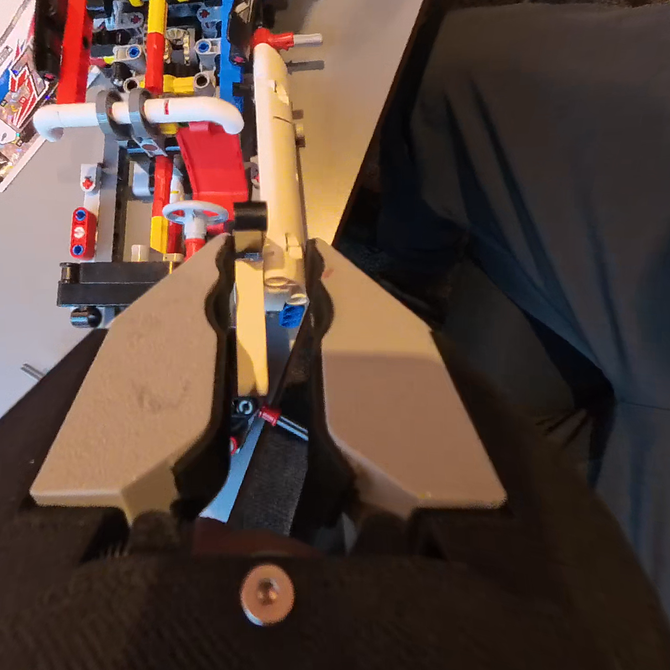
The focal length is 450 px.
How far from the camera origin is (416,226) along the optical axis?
483 millimetres

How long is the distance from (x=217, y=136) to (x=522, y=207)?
0.267 metres

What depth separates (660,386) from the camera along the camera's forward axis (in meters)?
0.321

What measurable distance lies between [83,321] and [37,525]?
0.131 meters

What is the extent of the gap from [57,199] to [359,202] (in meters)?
0.666

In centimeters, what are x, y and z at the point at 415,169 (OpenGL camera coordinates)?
(6.9, 15.0, -39.3)

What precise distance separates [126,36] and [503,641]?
8.92 inches

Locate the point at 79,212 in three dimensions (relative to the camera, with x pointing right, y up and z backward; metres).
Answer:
(-0.120, 0.058, -0.189)

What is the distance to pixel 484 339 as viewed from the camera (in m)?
0.437

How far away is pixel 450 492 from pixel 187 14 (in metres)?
0.201

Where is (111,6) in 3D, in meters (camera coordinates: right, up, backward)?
(-0.094, 0.139, -0.161)

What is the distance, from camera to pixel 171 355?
0.278 feet

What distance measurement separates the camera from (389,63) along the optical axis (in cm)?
20.4

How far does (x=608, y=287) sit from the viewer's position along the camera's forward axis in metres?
0.329

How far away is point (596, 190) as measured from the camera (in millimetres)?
321

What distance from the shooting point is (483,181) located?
353 millimetres

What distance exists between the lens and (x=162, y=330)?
9.0cm
